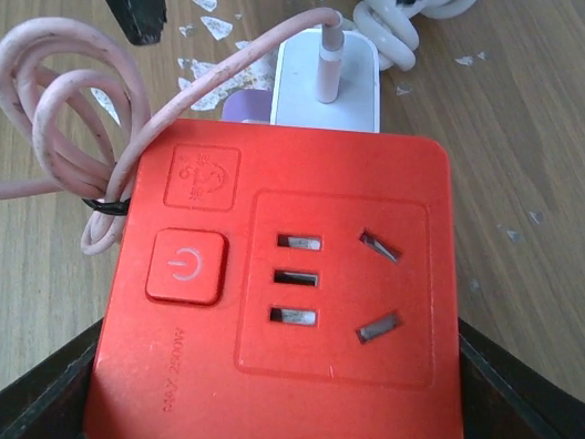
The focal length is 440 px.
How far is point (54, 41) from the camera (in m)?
0.071
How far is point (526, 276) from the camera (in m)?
0.172
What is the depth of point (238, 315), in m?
0.070
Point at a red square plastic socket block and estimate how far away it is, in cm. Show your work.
Pixel: (281, 317)
Edges: (113, 285), (454, 285)
Size in the image = 454 − 113 = 341 px
Physical size ≈ 5.7 cm
Depth = focal length × physical size / size in the image = 440 × 5.7 / 341 = 7.4 cm
